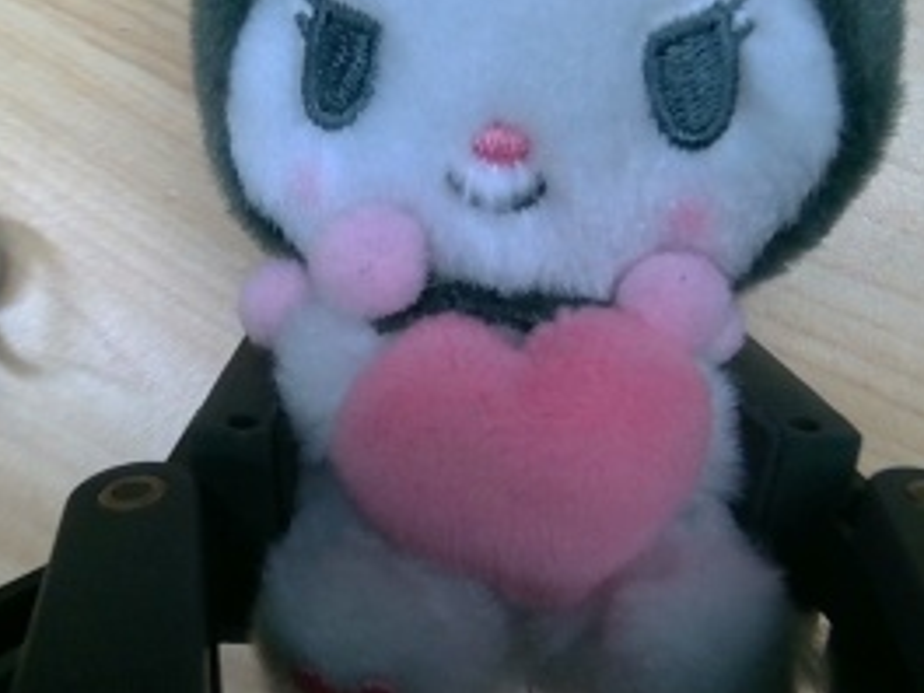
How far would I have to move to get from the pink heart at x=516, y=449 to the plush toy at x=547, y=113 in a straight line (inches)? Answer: 1.2
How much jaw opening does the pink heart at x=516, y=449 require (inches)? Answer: 1.2
